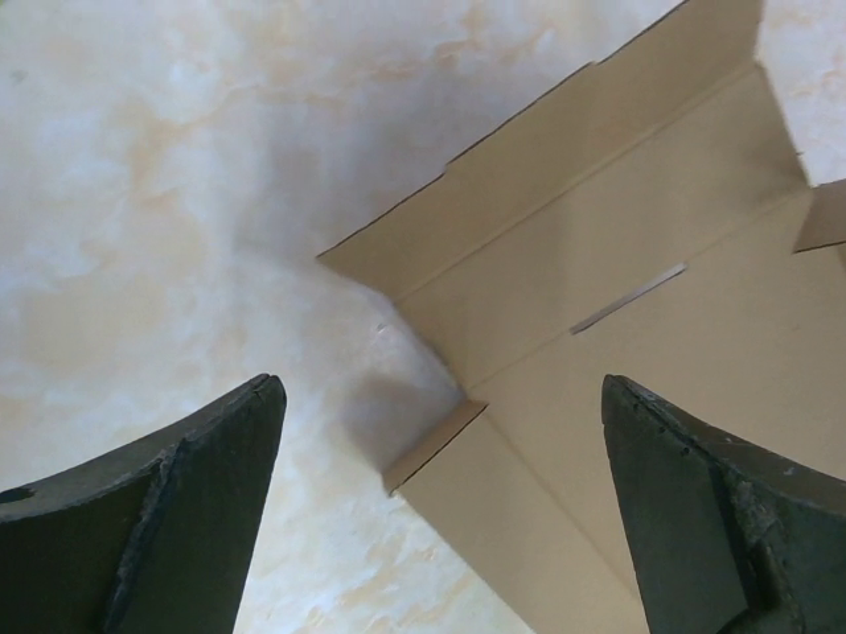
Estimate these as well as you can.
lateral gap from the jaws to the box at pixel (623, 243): 8.1 centimetres right.
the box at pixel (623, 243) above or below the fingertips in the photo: Above.
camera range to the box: 25.4 centimetres.
